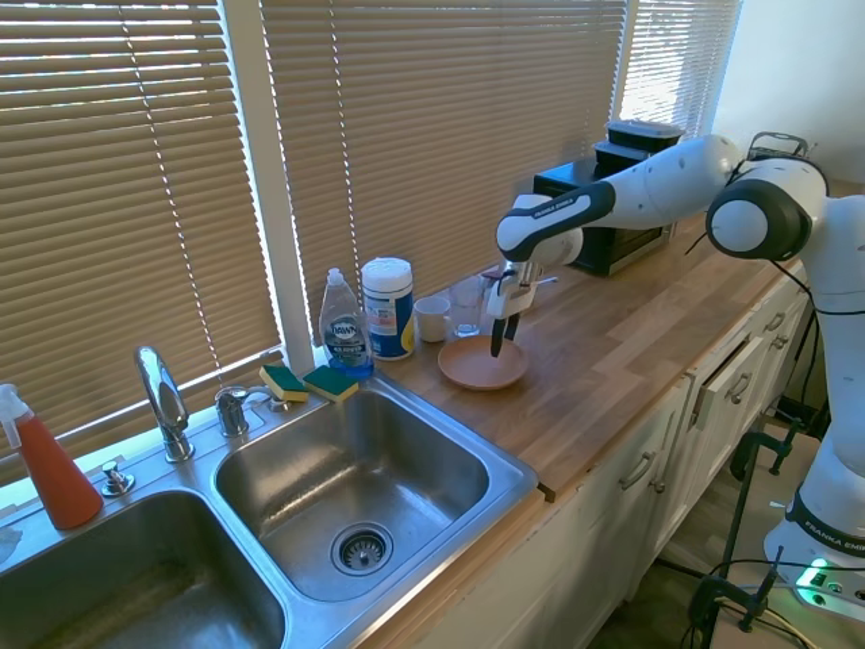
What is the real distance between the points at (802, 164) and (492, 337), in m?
0.62
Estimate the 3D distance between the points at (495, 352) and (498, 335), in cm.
4.0
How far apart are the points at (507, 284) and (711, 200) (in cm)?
40.4
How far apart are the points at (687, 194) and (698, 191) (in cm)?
1.5
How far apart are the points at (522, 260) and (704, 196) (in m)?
0.32
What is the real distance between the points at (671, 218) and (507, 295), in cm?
34.9
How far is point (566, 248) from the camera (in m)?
1.03
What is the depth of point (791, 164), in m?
0.73
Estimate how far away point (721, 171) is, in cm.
75.3
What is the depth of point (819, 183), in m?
0.71
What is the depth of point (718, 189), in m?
0.77
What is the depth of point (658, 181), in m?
0.81
